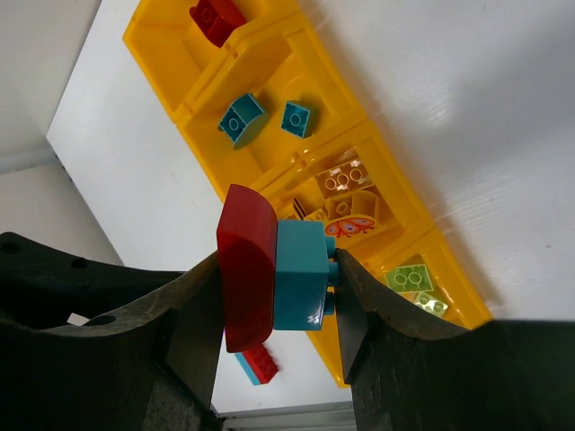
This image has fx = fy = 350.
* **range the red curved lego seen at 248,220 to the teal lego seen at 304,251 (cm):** 2.5
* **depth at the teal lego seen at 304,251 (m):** 0.132
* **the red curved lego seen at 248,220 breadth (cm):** 1.8
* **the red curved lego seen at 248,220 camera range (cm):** 12.2
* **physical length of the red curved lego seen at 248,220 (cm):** 6.7
